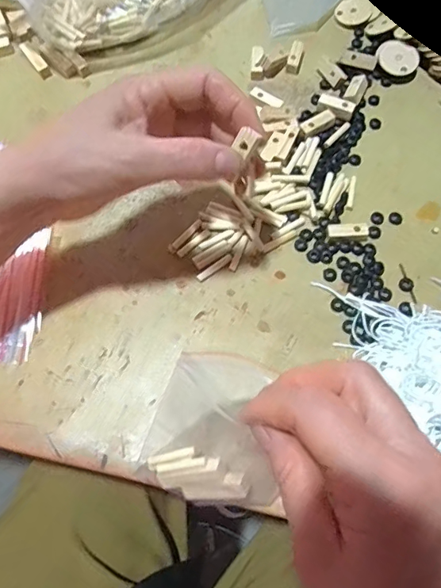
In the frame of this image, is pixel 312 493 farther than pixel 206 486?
No

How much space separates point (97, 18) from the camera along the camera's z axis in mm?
424

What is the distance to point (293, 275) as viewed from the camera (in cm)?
34.6

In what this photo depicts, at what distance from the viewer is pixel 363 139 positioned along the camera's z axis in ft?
1.277

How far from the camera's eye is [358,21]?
1.420ft

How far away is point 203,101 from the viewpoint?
0.256m

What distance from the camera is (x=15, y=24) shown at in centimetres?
44.5

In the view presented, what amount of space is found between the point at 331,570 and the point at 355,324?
0.186 metres

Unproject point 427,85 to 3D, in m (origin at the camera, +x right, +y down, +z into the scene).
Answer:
(0.185, -0.185, 0.410)

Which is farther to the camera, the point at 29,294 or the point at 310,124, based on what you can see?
the point at 310,124

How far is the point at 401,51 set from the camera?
0.404 metres

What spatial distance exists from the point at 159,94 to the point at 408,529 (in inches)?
9.04

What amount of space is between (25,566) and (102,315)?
23.5cm

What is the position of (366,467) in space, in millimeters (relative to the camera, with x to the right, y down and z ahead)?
(51, 60, 161)

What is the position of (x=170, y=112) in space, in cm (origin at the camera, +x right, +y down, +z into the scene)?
(-2.8, -10.3, 26.1)

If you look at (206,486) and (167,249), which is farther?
(167,249)

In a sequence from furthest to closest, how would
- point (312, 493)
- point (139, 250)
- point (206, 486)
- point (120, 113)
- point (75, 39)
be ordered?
point (75, 39) → point (139, 250) → point (206, 486) → point (120, 113) → point (312, 493)

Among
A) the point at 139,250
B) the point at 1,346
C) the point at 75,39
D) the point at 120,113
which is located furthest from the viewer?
the point at 75,39

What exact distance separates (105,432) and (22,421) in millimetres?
56

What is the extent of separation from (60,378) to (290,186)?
22.6 centimetres

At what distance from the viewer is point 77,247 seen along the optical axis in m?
0.358

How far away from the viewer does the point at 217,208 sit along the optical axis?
36.3 cm

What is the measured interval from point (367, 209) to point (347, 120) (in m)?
0.084
